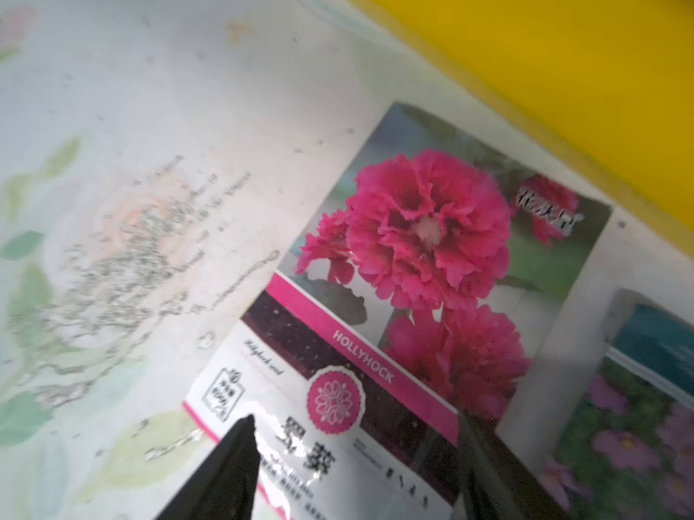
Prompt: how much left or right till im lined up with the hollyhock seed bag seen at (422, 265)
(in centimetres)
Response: About 3.2 cm to the right.

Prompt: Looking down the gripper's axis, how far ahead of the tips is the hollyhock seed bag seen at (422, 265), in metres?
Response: Still 0.064 m.

